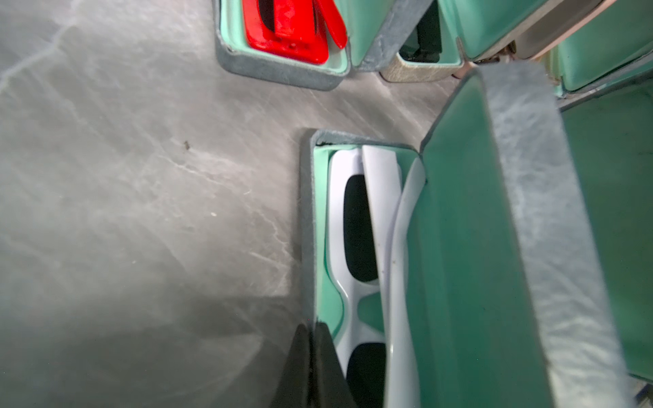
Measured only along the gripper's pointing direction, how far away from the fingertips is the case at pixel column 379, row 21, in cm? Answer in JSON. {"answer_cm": 5.0}
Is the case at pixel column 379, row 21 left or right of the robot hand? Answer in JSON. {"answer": "right"}
